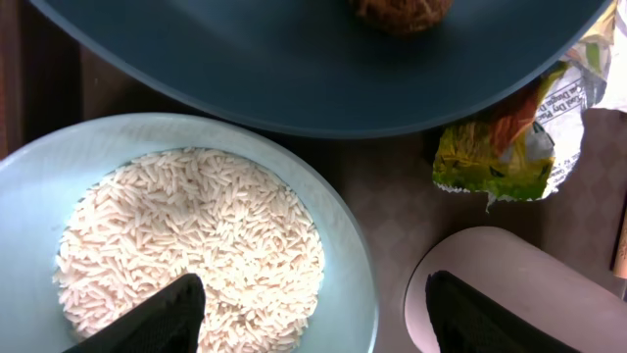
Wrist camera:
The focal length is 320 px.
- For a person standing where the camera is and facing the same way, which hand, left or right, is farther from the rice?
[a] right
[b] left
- a
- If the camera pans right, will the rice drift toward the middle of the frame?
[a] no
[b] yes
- a
